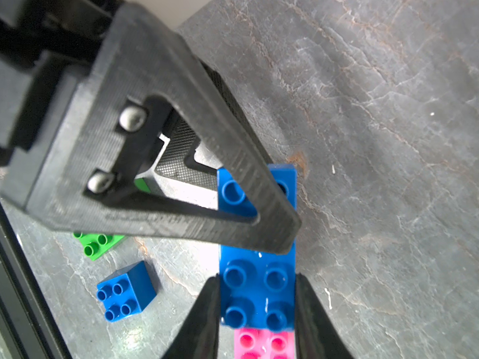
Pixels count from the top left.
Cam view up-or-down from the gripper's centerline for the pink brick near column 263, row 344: down
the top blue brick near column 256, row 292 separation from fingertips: 6 millimeters
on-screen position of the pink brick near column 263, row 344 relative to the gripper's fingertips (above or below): below
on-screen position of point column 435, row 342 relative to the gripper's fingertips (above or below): below
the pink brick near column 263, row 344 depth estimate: 93 millimeters
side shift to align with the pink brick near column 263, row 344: right: 2 millimeters
